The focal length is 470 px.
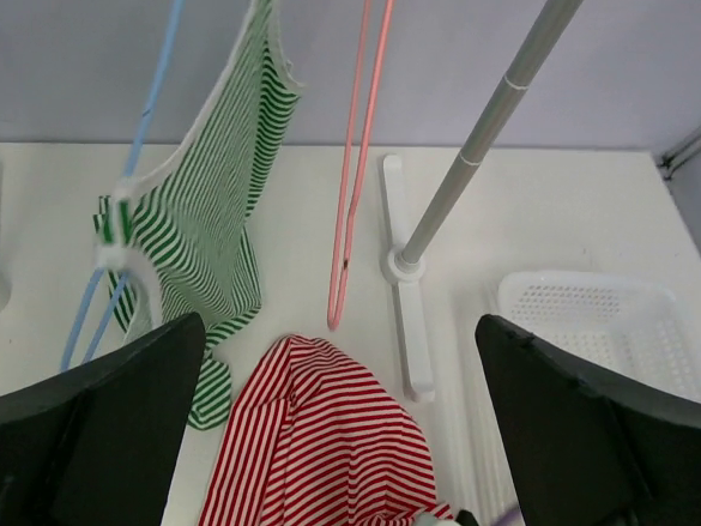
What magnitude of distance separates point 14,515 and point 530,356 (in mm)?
104

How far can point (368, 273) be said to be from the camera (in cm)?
64.7

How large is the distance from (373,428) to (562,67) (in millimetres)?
549

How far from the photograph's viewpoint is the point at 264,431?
20.54 inches

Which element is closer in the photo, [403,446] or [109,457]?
[109,457]

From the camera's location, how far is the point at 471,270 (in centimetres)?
68.3

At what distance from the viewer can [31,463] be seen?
6.9 cm

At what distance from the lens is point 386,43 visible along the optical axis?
0.56 metres

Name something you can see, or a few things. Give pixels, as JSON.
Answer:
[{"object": "blue hanger", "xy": [159, 71]}, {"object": "clear plastic basket", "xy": [587, 322]}, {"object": "bare pink hanger", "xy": [360, 170]}]

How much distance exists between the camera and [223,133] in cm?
34.1

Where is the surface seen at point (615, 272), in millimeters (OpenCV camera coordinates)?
(419, 15, 734)

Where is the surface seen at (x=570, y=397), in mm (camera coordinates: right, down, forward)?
(44, 27, 92)

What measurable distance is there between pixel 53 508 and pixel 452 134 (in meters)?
0.75

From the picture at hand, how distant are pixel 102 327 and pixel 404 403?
37.5 centimetres

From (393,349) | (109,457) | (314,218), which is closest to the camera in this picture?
(109,457)

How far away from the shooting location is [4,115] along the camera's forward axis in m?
0.59

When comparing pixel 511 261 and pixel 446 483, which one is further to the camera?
pixel 511 261

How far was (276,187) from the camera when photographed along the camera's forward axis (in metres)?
0.68
